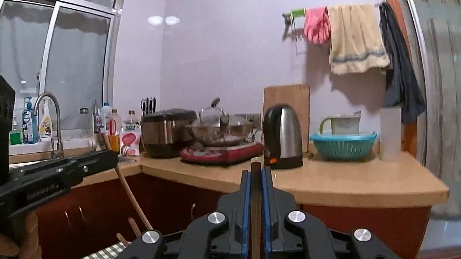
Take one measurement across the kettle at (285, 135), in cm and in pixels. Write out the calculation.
Actual size ≈ 14.1 cm
Edges: (263, 137), (301, 135)
Size in pixels = √((301 - 263)² + (137 - 135)²) = 38 px
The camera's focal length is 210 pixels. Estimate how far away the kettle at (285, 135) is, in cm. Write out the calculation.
Distance = focal length × actual size / size in pixels = 210 × 14.1 / 38 = 77.9 cm
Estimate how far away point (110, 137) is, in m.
1.068
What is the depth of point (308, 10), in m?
0.969
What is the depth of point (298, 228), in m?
0.071
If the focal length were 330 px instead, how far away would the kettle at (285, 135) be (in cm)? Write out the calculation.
Distance = focal length × actual size / size in pixels = 330 × 14.1 / 38 = 122.4 cm
